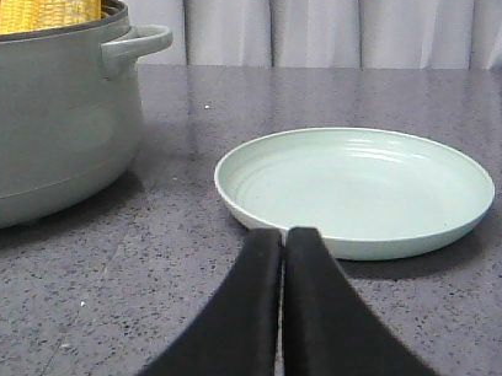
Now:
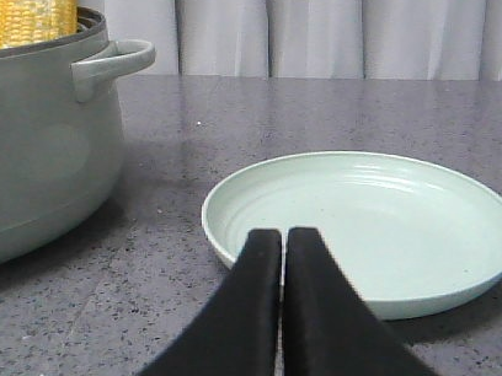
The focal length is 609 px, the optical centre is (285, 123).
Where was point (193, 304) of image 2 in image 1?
[209, 250]
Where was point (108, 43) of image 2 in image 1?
[130, 28]
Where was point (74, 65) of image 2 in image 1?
[103, 45]
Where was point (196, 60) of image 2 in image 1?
[203, 51]
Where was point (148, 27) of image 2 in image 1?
[158, 19]
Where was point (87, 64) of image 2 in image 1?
[115, 44]
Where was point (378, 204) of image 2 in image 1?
[370, 172]
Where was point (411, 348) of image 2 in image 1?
[395, 284]
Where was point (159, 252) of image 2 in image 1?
[177, 211]
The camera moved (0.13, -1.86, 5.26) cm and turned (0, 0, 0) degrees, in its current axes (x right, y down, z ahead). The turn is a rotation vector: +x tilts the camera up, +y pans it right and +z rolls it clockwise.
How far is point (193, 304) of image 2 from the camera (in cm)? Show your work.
Match in image 1: (209, 250)
Lens distortion: small
Without the rotation = (209, 250) rotated by (0, 0, 0) degrees = (209, 250)
Disparity in y = 250 - 304 = -54 px
Pixels from centre = 250 - 123 = 127 px
Depth = (focal length × move down - pixels from centre × move ahead) / disparity = (609 × (-1.86) - 127 × 5.26) / (-54) = (-1132.74 - 668.02) / (-54) = -1800.76 / (-54) = 33.3 cm
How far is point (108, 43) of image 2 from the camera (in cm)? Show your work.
Match in image 1: (130, 28)
Lens distortion: small
Without the rotation = (130, 28) rotated by (0, 0, 0) degrees = (130, 28)
Disparity in x = 130 - 108 = 22 px
Pixels from centre = 130 - 285 = -155 px
Depth = (focal length × move right - pixels from centre × move ahead) / disparity = (609 × 0.13 - (-155) × 5.26) / 22 = (79.17 - (-815.3)) / 22 = 894.47 / 22 = 40.7 cm
